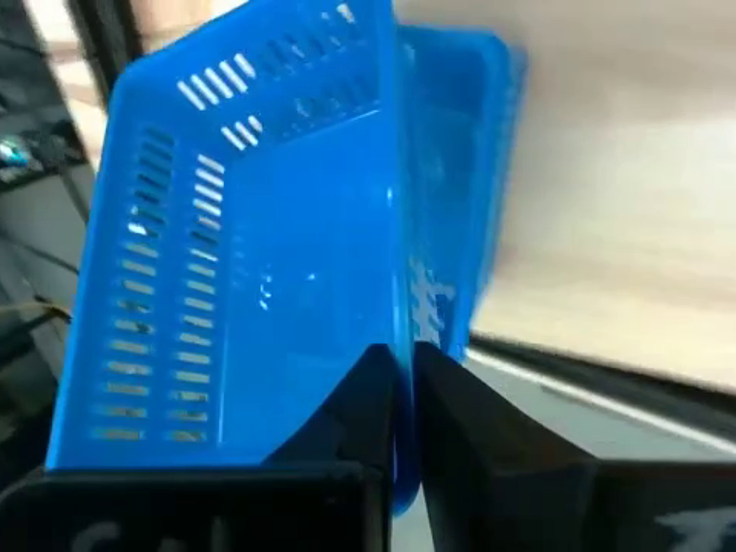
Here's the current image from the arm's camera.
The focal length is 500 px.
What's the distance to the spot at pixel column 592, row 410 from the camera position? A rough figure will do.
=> 32 cm
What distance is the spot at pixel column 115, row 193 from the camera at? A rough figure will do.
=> 18 cm
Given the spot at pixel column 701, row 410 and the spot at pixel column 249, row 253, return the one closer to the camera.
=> The spot at pixel column 249, row 253
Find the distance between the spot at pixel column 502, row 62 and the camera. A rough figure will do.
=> 19 cm
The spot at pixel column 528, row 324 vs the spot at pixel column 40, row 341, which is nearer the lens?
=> The spot at pixel column 528, row 324
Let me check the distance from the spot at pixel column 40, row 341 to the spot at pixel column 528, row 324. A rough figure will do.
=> 465 cm
